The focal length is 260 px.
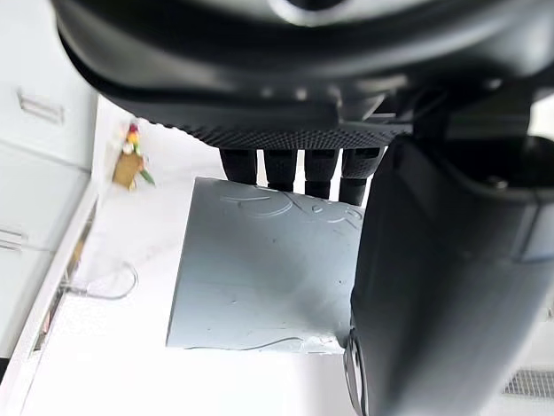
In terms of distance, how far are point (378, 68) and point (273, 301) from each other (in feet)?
0.27

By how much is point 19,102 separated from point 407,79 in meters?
1.46

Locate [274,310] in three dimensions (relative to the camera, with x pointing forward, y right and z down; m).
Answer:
(0.098, -0.001, 0.039)

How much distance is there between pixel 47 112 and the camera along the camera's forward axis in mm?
1064

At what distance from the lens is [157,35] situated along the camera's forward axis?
4.7 cm

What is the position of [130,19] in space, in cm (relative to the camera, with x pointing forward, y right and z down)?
(4.6, -2.4, -3.1)

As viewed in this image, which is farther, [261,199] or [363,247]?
[261,199]

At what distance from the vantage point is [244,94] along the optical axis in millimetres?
55

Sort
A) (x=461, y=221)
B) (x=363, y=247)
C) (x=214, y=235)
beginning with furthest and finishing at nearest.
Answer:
(x=214, y=235) > (x=363, y=247) > (x=461, y=221)

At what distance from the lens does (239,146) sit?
0.09 metres

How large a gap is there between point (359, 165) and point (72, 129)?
1.36 meters

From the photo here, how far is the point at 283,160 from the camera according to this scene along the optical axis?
0.388 feet

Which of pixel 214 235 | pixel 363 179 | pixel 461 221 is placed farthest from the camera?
pixel 363 179

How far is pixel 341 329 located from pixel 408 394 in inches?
1.64

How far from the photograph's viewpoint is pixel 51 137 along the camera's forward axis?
46.98 inches

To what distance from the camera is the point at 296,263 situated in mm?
106

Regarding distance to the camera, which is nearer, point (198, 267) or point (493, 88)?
point (493, 88)

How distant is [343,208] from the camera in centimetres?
12.0

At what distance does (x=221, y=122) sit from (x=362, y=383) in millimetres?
81

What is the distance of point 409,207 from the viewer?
0.05 metres

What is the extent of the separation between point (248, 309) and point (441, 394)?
6.3cm

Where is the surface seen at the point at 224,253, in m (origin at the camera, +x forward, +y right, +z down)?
(0.099, -0.020, 0.017)

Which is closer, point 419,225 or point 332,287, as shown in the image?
point 419,225
